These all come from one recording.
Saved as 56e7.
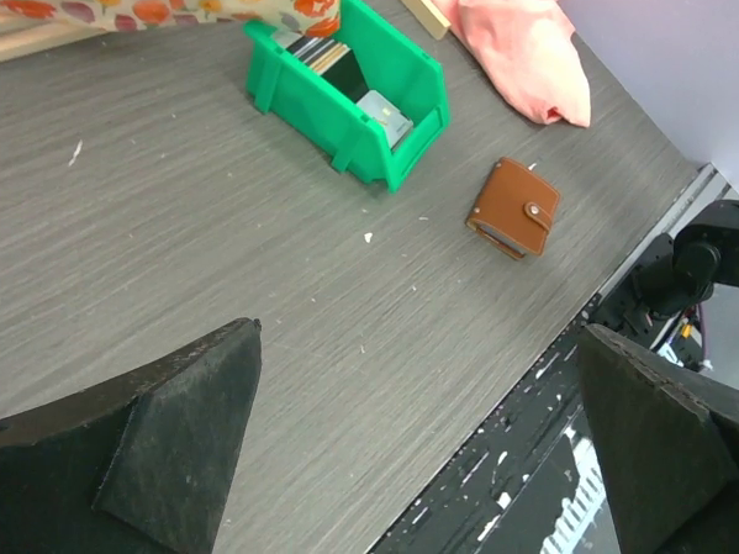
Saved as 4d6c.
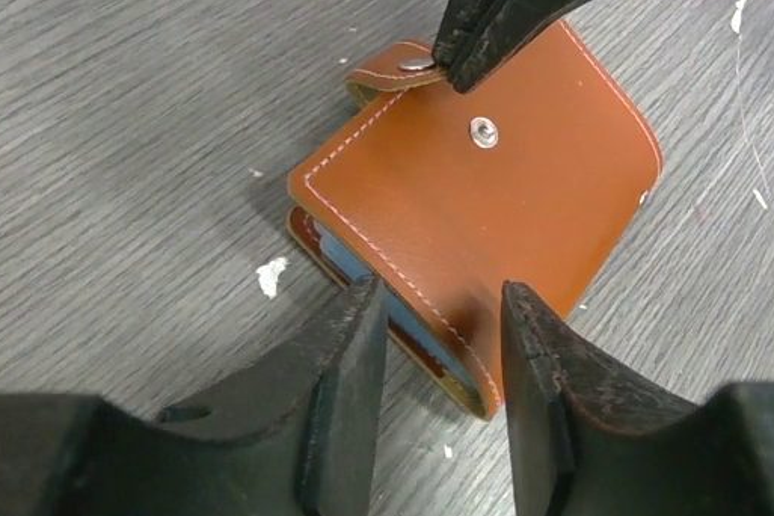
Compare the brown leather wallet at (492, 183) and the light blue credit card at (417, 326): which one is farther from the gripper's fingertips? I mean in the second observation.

The brown leather wallet

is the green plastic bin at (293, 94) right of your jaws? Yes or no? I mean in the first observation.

No

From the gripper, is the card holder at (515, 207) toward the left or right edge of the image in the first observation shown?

Right

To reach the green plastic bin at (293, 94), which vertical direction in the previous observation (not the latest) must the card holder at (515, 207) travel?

Up

